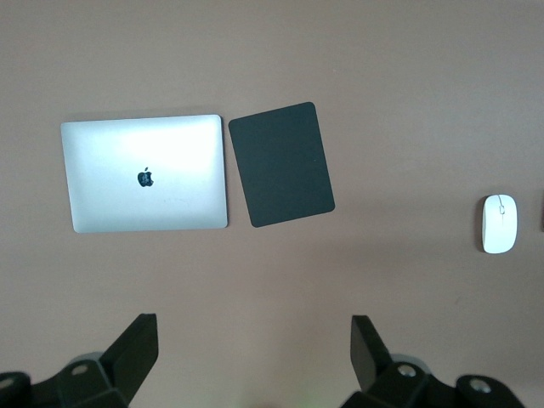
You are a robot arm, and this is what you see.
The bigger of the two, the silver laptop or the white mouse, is the silver laptop.
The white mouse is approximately 6.1 centimetres in width.
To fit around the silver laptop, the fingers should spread 20.8 centimetres.
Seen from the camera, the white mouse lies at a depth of 60.8 centimetres.
